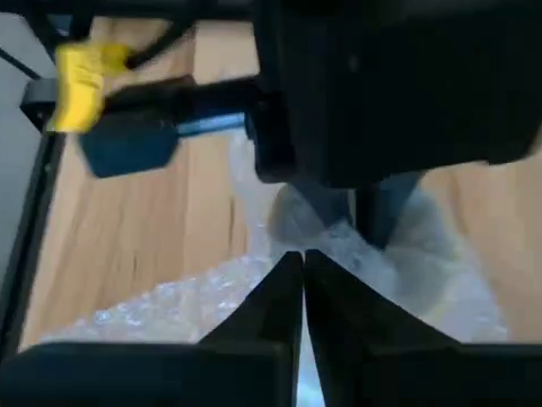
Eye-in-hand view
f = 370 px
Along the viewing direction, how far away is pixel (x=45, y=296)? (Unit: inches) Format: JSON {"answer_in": 9.0}
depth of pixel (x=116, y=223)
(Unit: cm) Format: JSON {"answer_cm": 25.2}
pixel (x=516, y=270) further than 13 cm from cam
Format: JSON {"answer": true}
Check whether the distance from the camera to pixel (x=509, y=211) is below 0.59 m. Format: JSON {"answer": true}
